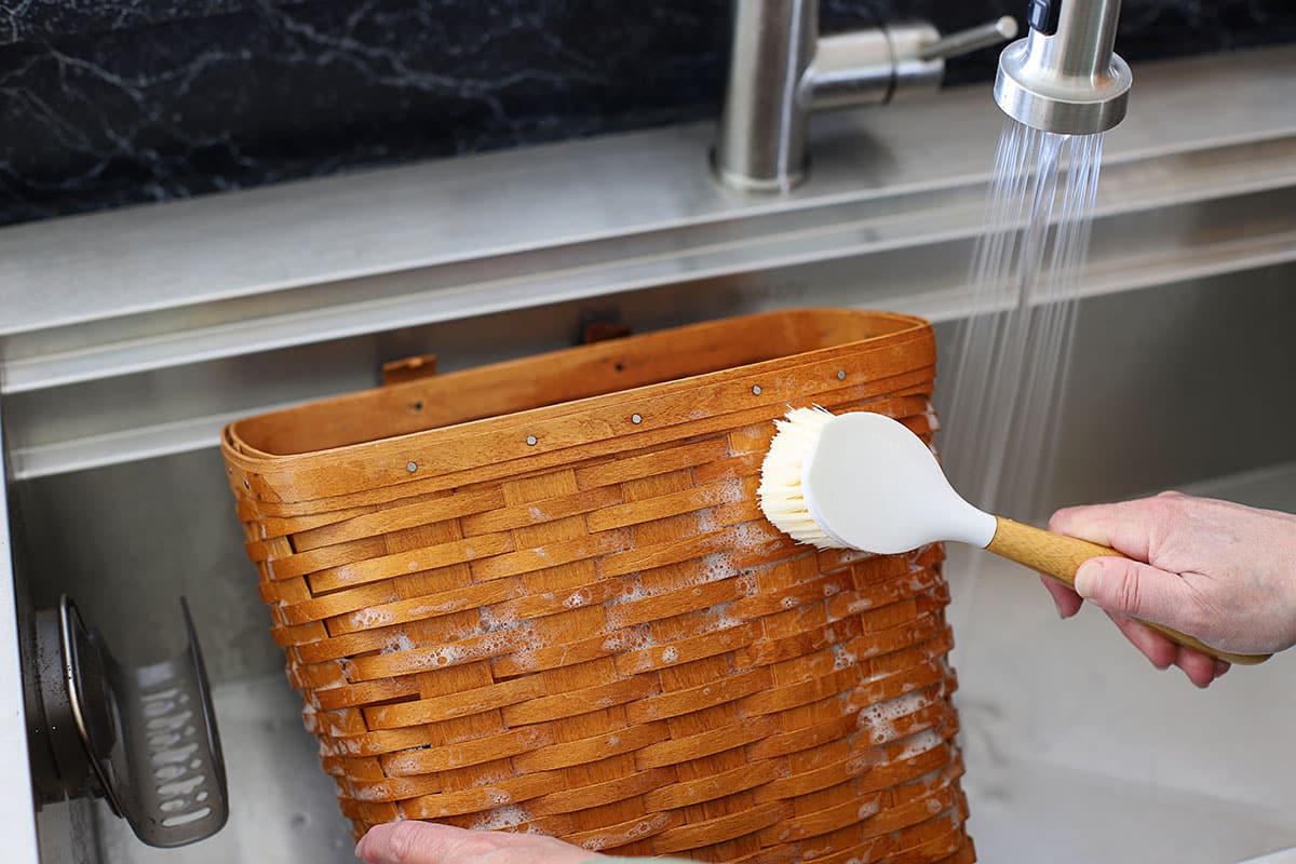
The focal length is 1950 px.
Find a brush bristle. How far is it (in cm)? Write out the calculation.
Position in the image: (788, 476)
Edge pixels: (792, 408), (793, 539)
Size in the image = √((793 − 792)² + (539 − 408)²) = 131 px
Physical size ≈ 5.8 cm
Distance from the camera = focal length × physical size ÷ size in the image = 1950 × 5.8 ÷ 131 = 86.3 cm
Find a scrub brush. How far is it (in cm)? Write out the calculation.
Position in the image: (901, 501)
Edge pixels: (769, 450), (1266, 657)
Size in the image = √((1266 − 769)² + (657 − 450)²) = 538 px
Physical size ≈ 23.9 cm
Distance from the camera = focal length × physical size ÷ size in the image = 1950 × 23.9 ÷ 538 = 86.6 cm
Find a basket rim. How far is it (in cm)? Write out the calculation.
Position in the image: (564, 413)
Edge pixels: (227, 463), (927, 329)
Size in the image = √((927 − 227)² + (463 − 329)²) = 713 px
Physical size ≈ 31.3 cm
Distance from the camera = focal length × physical size ÷ size in the image = 1950 × 31.3 ÷ 713 = 85.6 cm
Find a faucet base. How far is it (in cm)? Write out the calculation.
Position in the image: (758, 183)
Edge pixels: (712, 173), (804, 179)
Size in the image = √((804 − 712)² + (179 − 173)²) = 92 px
Physical size ≈ 5.0 cm
Distance from the camera = focal length × physical size ÷ size in the image = 1950 × 5.0 ÷ 92 = 106.0 cm
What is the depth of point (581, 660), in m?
0.857
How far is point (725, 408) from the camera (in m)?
0.865
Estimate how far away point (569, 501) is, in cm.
85.6
